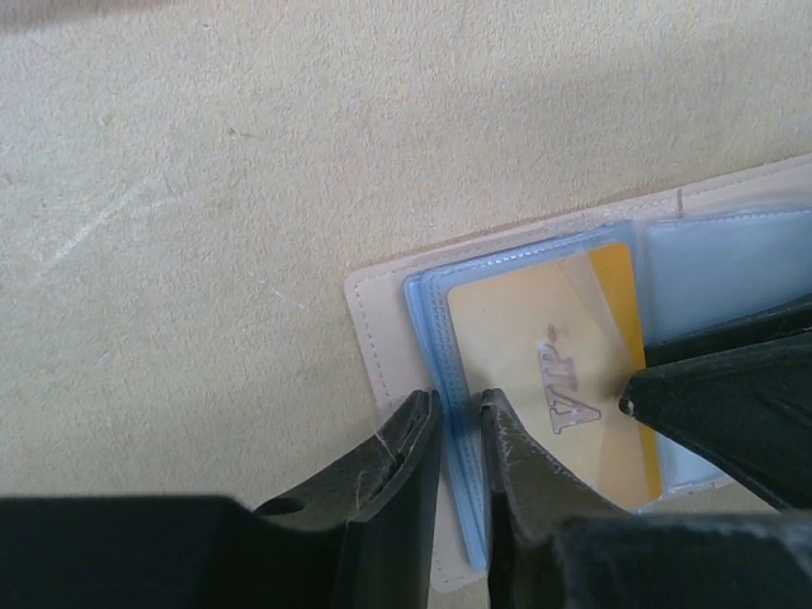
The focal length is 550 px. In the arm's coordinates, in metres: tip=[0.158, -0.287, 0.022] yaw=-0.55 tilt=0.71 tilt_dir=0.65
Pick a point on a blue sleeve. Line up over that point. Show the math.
Blue sleeve: pixel (426, 305)
Where the gripper would land: (452, 391)
Offset right in the picture ≈ -0.007 m
Offset up in the picture ≈ 0.025 m
Picture right, in the arm's axes = (cos(yaw), sin(yaw)) = (cos(-0.55), sin(-0.55)) = (0.853, -0.523)
Picture up, in the arm's axes = (-sin(yaw), cos(yaw)) = (0.523, 0.853)
Move = offset right * picture right + offset up * picture up = -0.007 * (0.853, -0.523) + 0.025 * (0.523, 0.853) = (0.007, 0.025) m
New position = tip + move = (0.158, -0.287) + (0.007, 0.025) = (0.165, -0.262) m
Distance to move = sqrt(0.007^2 + 0.025^2) = 0.026 m
Lined up before the move (within 0.02 m)? 0.026 >= 0.02, so no
